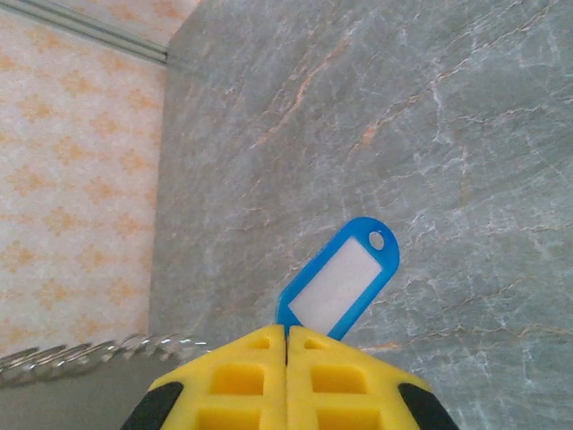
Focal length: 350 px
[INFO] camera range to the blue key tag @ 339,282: 10.6 cm
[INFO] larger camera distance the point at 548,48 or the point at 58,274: The point at 58,274
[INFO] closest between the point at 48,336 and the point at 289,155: The point at 289,155
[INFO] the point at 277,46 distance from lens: 41.5 cm
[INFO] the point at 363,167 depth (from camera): 29.5 cm
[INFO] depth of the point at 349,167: 30.7 cm
